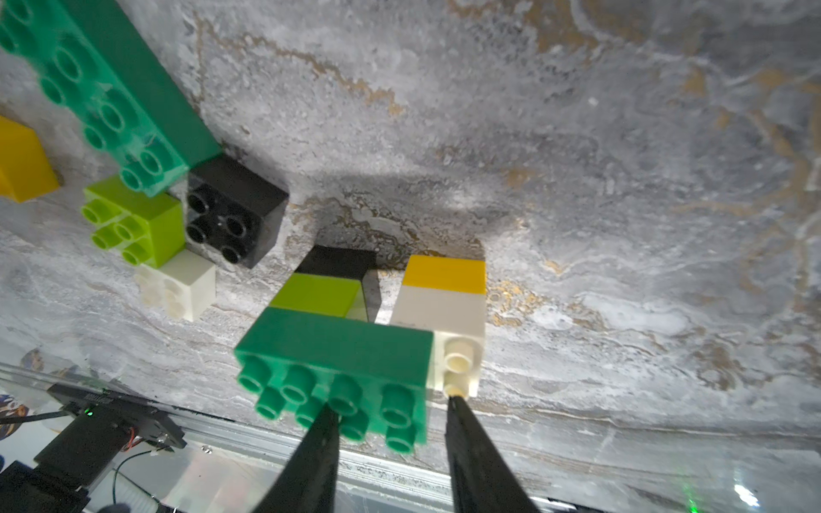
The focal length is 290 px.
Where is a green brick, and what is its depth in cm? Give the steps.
Pixel: (312, 360)
Edge pixels: (240, 364), (425, 393)
Apparent span = sqrt((425 - 240)^2 + (393 - 364)^2) = 187 px
Actual span ≈ 5.4 cm
Distance from the camera = focal length * actual span / apparent span = 290 * 5.4 / 187 = 8.4 cm
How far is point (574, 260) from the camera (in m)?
0.108
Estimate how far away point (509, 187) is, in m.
0.099
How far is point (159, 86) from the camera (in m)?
0.103
